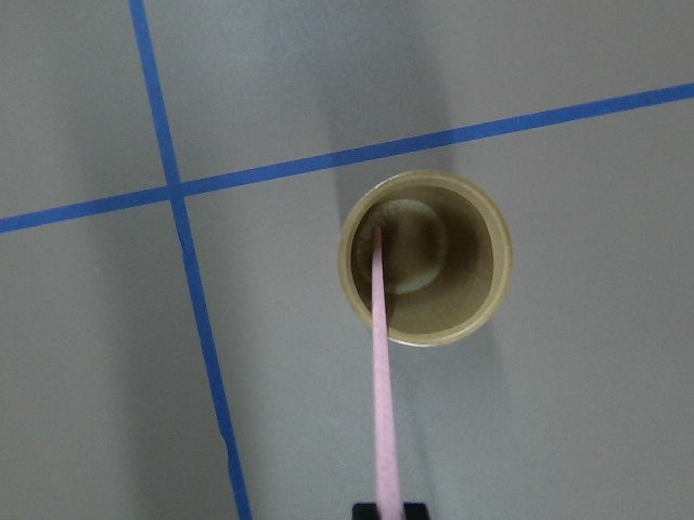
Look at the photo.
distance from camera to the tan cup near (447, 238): 13.6 inches.
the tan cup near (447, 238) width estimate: 3.1 inches.
